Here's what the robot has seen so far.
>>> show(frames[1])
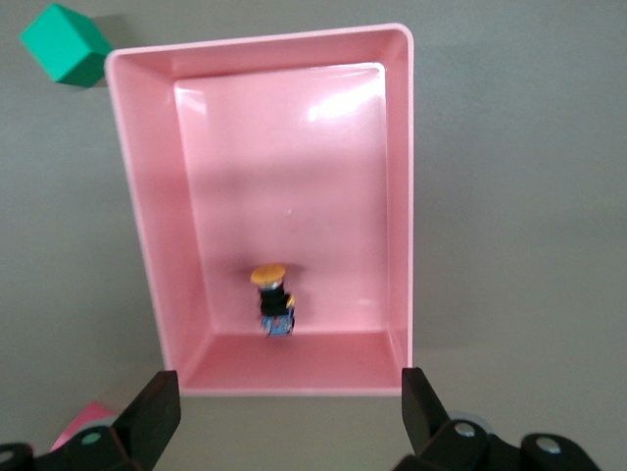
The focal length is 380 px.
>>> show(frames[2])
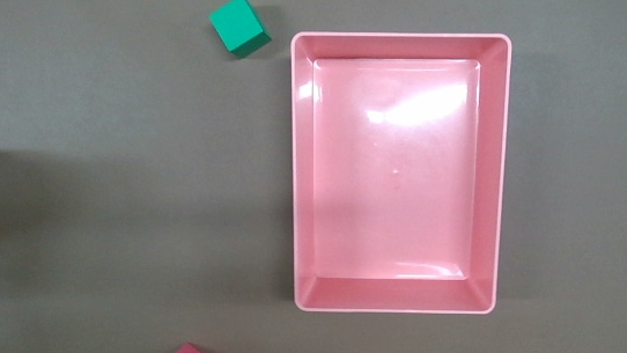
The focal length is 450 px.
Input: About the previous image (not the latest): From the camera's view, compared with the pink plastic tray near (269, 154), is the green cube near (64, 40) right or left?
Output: Left.
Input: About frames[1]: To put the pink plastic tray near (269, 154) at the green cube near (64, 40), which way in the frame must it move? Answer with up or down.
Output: Up.
